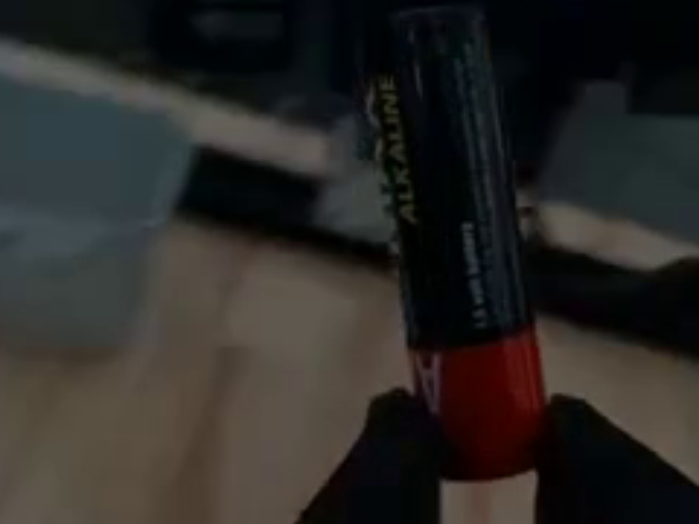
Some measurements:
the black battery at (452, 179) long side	5.3 centimeters
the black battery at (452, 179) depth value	10.4 centimeters
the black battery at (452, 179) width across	1.4 centimeters
